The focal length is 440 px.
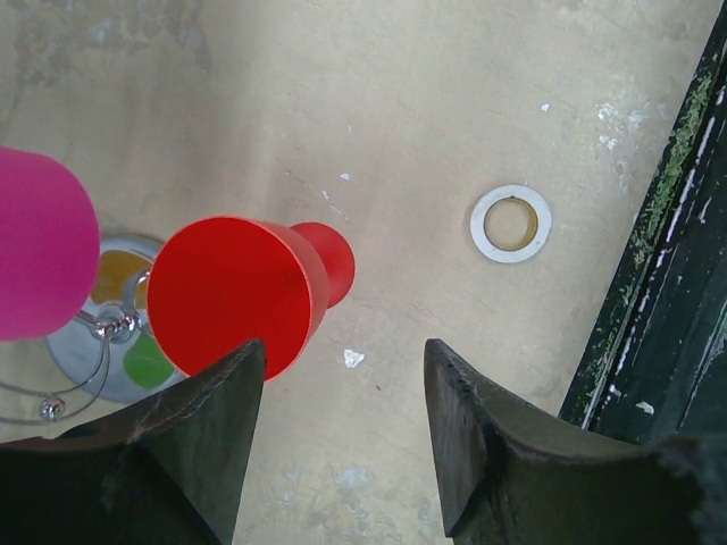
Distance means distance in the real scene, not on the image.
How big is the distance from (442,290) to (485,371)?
0.078 metres

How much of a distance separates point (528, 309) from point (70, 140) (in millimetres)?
413

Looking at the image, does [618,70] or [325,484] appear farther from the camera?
[325,484]

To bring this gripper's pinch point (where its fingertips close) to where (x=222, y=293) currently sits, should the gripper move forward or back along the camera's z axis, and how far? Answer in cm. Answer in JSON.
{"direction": "forward", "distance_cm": 10.8}

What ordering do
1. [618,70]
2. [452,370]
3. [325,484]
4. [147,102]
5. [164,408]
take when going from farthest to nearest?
[325,484] > [147,102] > [618,70] > [452,370] > [164,408]

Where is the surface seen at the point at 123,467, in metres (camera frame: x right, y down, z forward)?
(-0.035, 0.027, 0.063)

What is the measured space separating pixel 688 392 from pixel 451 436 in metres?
0.344

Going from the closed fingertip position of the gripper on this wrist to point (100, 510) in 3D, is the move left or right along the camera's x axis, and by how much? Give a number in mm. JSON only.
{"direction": "left", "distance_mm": 28}

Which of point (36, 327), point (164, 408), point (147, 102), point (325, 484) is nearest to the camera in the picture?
point (164, 408)

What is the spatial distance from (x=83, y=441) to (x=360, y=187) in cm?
31.1

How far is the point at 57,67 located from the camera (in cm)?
36.8

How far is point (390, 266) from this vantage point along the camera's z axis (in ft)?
1.200

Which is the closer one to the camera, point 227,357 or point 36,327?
point 227,357

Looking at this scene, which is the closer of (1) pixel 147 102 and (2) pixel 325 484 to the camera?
(1) pixel 147 102

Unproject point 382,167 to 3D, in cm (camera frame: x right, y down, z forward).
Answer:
(1.1, -8.8, 35.7)

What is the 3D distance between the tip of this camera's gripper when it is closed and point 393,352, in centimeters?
23.2

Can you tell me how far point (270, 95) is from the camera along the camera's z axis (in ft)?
1.171

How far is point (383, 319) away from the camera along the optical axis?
0.372 metres

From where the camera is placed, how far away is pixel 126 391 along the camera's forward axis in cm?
38.1

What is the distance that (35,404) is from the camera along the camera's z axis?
1.338 ft

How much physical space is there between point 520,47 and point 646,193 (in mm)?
151

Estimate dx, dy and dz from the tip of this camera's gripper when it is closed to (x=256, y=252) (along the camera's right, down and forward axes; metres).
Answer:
(-0.057, -0.039, 0.108)

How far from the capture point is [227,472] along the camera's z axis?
4.38 inches

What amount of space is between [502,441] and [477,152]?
0.311m

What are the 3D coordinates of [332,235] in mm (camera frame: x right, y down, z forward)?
(-30, -33, 357)

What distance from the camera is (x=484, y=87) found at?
0.343m

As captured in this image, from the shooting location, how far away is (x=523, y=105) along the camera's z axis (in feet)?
1.122
